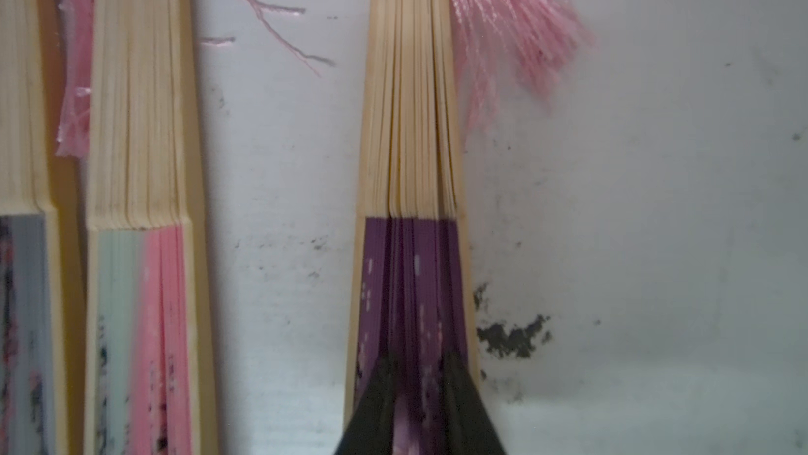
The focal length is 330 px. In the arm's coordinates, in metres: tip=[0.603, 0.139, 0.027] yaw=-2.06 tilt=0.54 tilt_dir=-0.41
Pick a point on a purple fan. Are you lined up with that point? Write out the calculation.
Purple fan: at (408, 287)
Going straight down, the gripper lands at: (420, 369)
Gap right in the image ≈ -0.003 m
Gap up in the image ≈ 0.022 m
Image right, in the arm's axes = (cos(yaw), sin(yaw)) = (cos(-2.06), sin(-2.06)) = (-0.470, -0.883)
Image up, in the arm's axes = (-sin(yaw), cos(yaw)) = (0.883, -0.470)
Move = gap right × image right + gap up × image up = -0.003 × (-0.470, -0.883) + 0.022 × (0.883, -0.470) = (0.021, -0.008) m
Goal = tip + move = (0.603, 0.139) + (0.021, -0.008) = (0.624, 0.131) m
Length of the move = √(0.021² + (-0.008)²) = 0.022 m
Lined up (within 0.02 m)? 0.022 ≥ 0.02, so no
